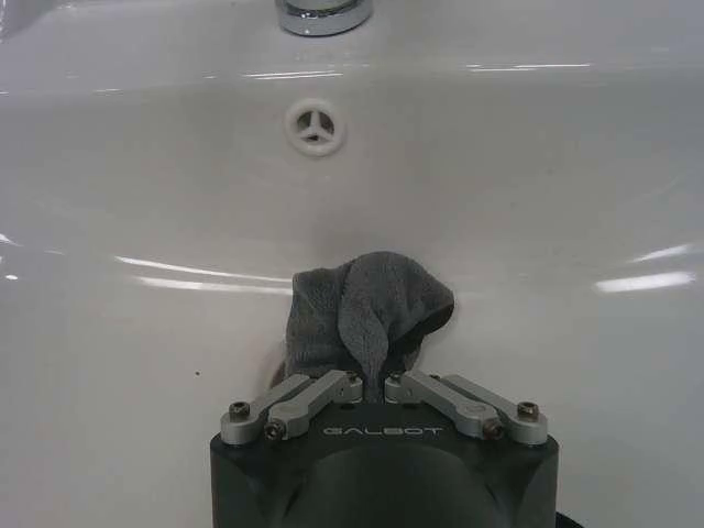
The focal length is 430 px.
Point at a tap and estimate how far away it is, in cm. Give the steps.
Location: (301, 17)
Edges: (279, 18), (367, 18)
Apparent size = 367 - 279 = 88 px
Physical size ≈ 4.4 cm
Distance = focal length × physical size / apparent size = 430 × 4.4 / 88 = 21.5 cm
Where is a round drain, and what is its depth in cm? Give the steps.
Location: (314, 125)
Edges: (298, 102), (330, 153)
Apparent size = √((330 - 298)² + (153 - 102)²) = 60 px
Physical size ≈ 2.8 cm
Distance = focal length × physical size / apparent size = 430 × 2.8 / 60 = 20.1 cm
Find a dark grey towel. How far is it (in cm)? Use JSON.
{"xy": [363, 316], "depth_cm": 18.8}
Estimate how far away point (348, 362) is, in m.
0.184
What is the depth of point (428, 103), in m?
0.193
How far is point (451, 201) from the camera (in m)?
0.219
